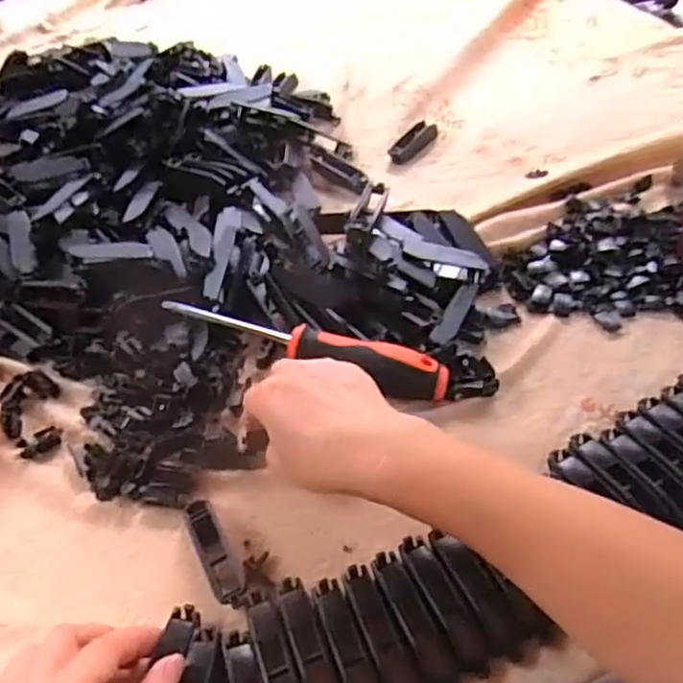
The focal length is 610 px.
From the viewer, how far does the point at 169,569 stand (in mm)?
357

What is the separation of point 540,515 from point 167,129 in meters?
0.48

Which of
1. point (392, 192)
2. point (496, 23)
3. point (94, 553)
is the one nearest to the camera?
point (94, 553)

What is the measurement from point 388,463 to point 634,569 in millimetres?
111

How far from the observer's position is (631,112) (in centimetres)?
60.2

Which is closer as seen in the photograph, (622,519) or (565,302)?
(622,519)

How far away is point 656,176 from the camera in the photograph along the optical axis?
53.5cm

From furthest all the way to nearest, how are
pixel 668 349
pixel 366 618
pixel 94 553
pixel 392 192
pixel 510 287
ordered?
pixel 392 192
pixel 510 287
pixel 668 349
pixel 94 553
pixel 366 618

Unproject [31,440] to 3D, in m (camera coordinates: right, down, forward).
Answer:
(-0.209, 0.067, 0.412)

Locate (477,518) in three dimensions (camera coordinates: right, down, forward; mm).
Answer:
(61, 79, 274)

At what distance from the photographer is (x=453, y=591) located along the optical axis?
32.5 cm

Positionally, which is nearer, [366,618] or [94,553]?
[366,618]

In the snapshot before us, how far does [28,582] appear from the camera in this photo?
35.8 centimetres

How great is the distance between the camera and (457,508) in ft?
0.91

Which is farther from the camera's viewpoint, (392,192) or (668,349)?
(392,192)

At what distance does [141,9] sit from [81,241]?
52.8 centimetres

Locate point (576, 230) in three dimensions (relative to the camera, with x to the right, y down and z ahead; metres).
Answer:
(0.189, -0.089, 0.493)

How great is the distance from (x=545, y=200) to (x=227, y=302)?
289mm

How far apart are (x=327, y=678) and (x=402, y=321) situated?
9.08 inches

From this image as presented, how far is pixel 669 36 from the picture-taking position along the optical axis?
683mm

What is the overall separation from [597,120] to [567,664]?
50.4 cm

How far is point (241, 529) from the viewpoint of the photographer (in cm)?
37.1

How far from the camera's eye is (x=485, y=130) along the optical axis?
2.014ft
